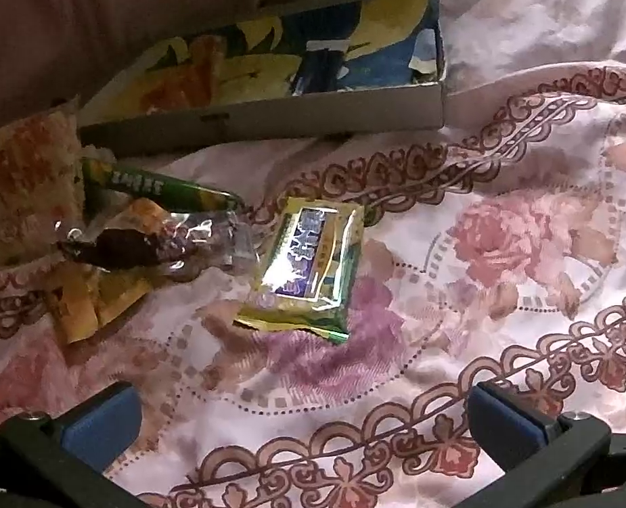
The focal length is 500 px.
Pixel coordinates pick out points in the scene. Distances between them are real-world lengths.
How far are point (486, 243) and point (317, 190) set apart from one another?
0.380 ft

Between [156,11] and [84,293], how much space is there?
43.3 centimetres

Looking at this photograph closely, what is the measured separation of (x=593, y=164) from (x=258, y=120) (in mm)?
242

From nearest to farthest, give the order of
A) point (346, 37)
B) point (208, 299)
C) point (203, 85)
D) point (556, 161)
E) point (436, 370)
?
point (436, 370)
point (208, 299)
point (556, 161)
point (203, 85)
point (346, 37)

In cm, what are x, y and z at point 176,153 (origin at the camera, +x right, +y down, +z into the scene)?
(-10.8, -8.0, 38.8)

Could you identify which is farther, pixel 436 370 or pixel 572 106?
pixel 572 106

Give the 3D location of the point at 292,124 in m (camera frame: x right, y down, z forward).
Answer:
(-0.015, -0.094, 0.358)

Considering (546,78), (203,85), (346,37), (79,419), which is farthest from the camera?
(346,37)

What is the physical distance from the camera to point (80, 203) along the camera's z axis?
0.311 m

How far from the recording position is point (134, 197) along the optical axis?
339mm

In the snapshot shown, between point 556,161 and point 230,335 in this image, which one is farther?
point 556,161

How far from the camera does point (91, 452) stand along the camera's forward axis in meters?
0.095

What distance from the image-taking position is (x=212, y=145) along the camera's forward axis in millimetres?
378

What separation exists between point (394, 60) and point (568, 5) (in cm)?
18.7

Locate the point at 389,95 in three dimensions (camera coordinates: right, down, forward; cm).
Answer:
(5.2, -10.7, 33.0)

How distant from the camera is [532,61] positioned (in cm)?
38.1

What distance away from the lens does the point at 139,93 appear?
510mm

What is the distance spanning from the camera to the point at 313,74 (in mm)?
422

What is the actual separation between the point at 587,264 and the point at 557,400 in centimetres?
10.5

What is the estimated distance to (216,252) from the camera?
0.990 ft

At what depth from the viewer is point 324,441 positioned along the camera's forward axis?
21.4cm

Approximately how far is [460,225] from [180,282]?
178 millimetres

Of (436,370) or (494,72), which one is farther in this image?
(494,72)
